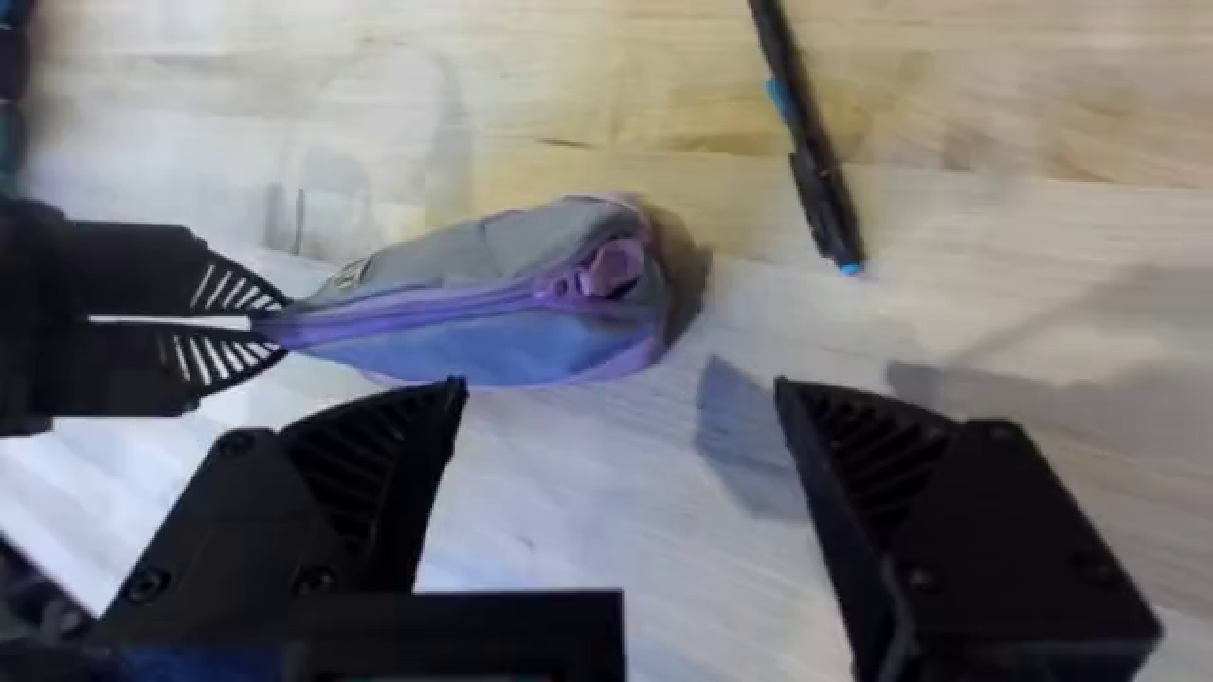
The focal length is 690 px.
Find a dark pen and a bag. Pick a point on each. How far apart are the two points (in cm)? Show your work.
Dark pen: at (815, 163), depth ≈ 28.7 cm
Bag: at (516, 302), depth ≈ 26.3 cm
Difference across the image ≈ 13.4 cm
Depth difference = 28.7 - 26.3 = 2.4 cm
Total distance = √(difference across the image² + depth difference²) = √(13.4² + 2.4²) = 13.6 cm
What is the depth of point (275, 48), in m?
0.49
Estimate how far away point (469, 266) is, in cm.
28.5
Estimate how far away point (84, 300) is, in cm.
30.5
